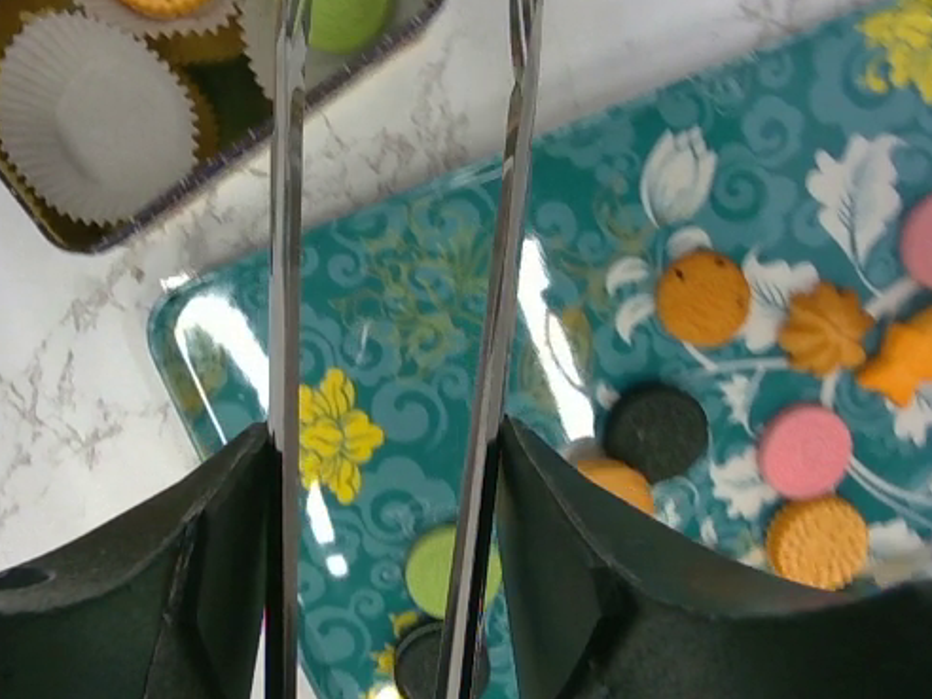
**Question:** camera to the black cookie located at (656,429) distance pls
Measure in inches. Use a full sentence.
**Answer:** From where the picture was taken, the black cookie located at (656,429) is about 13.0 inches away.

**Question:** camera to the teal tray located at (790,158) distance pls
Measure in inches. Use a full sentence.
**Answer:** From where the picture was taken, the teal tray located at (790,158) is about 12.8 inches away.

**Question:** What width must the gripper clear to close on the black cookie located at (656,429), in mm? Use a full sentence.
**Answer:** The real width of the black cookie located at (656,429) is roughly 47 millimeters.

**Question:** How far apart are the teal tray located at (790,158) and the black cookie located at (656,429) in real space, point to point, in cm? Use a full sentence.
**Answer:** The vector from the teal tray located at (790,158) to the black cookie located at (656,429) has a length of 13.3 centimeters.

